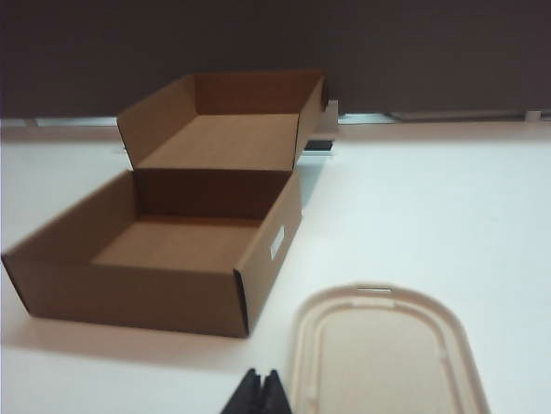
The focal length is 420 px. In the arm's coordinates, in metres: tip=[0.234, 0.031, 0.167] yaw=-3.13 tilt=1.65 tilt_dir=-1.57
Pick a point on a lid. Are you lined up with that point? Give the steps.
Lid: at (383, 372)
Spot straight below the gripper: below the picture
Error right in the picture ≈ 0.052 m
Error up in the picture ≈ 0.145 m
Picture right, in the arm's axes = (cos(yaw), sin(yaw)) = (cos(-3.13), sin(-3.13)) = (-1.000, -0.012)
Picture up, in the arm's axes = (-sin(yaw), cos(yaw)) = (0.012, -1.000)
Move = error right × picture right + error up × picture up = 0.052 × (-1.000, -0.012) + 0.145 × (0.012, -1.000) = (-0.050, -0.146) m
Target = tip + move = (0.234, 0.031) + (-0.050, -0.146) = (0.184, -0.115) m
Length of the move = √((-0.050)² + (-0.146)²) = 0.154 m
Lined up (within 0.02 m)? 0.154 ≥ 0.02, so no
